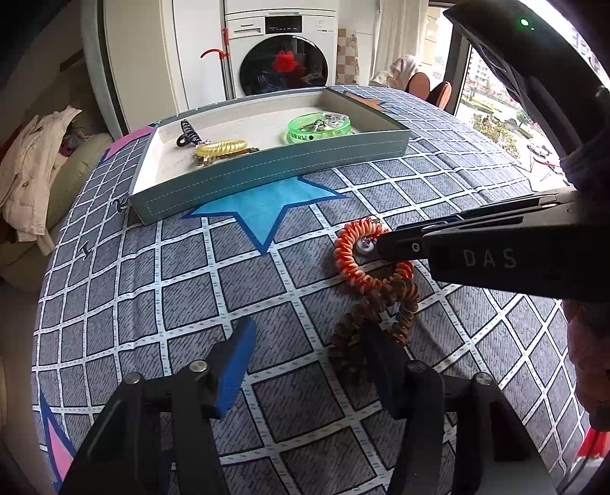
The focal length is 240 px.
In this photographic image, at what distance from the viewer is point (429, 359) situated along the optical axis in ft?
0.375

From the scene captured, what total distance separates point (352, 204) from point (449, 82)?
1.287 metres

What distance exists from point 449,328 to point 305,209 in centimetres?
13.8

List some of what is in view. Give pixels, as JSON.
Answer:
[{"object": "coat-draped sofa", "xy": [35, 167]}]

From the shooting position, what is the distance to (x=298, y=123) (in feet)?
0.867

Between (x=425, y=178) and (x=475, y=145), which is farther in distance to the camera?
(x=475, y=145)

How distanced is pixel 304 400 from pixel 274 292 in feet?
0.215

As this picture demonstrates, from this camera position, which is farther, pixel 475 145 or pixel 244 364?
pixel 475 145

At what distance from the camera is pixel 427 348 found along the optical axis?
118 millimetres

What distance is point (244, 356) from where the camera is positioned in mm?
97

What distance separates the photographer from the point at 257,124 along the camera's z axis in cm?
29.4

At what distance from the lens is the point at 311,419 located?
98mm

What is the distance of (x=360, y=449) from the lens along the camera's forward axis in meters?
0.087

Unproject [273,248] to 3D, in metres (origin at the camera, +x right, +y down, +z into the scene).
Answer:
(-0.024, -0.008, 0.162)

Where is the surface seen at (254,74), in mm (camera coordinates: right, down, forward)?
(-286, -1000, 944)

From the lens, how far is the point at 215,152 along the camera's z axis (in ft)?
0.678

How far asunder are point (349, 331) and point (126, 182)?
31.6cm

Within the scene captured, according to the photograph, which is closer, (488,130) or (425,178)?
(425,178)
